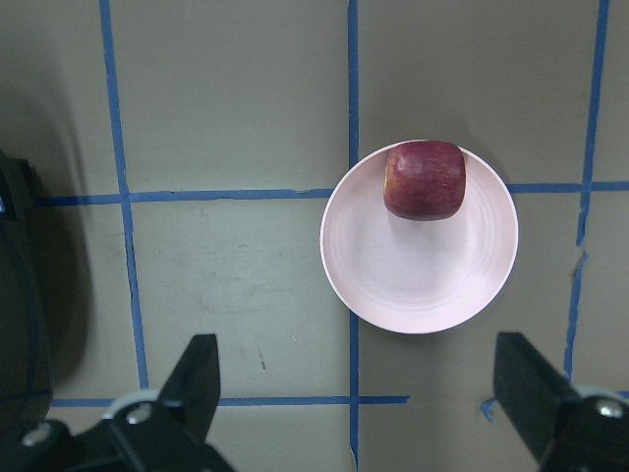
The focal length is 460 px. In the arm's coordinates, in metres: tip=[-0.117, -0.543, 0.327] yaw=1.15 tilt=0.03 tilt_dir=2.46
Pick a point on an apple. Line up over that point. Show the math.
Apple: pixel (425, 171)
Where the gripper would land: (338, 218)
Offset right in the picture ≈ 0.075 m
Offset up in the picture ≈ 0.049 m
Picture right, in the arm's axes = (cos(yaw), sin(yaw)) = (cos(1.15), sin(1.15)) = (0.408, 0.913)
Picture up, in the arm's axes = (-sin(yaw), cos(yaw)) = (-0.913, 0.408)
Move = offset right * picture right + offset up * picture up = 0.075 * (0.408, 0.913) + 0.049 * (-0.913, 0.408) = (-0.014, 0.088) m
Goal = tip + move = (-0.117, -0.543) + (-0.014, 0.088) = (-0.131, -0.455) m
Length of the move = sqrt((-0.014)^2 + 0.088^2) = 0.089 m
Lined up before moving (within 0.02 m)? 0.089 >= 0.02, so no
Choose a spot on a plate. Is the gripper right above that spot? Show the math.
Plate: pixel (416, 277)
Where the gripper would land: (338, 218)
Offset right in the picture ≈ 0.083 m
Offset up in the picture ≈ -0.068 m
Picture right, in the arm's axes = (cos(yaw), sin(yaw)) = (cos(1.15), sin(1.15)) = (0.408, 0.913)
Picture up, in the arm's axes = (-sin(yaw), cos(yaw)) = (-0.913, 0.408)
Move = offset right * picture right + offset up * picture up = 0.083 * (0.408, 0.913) + (-0.068) * (-0.913, 0.408) = (0.096, 0.048) m
Goal = tip + move = (-0.117, -0.543) + (0.096, 0.048) = (-0.021, -0.495) m
Length of the move = sqrt(0.096^2 + 0.048^2) = 0.107 m
Lined up (within 0.02 m)? 0.107 >= 0.02, so no
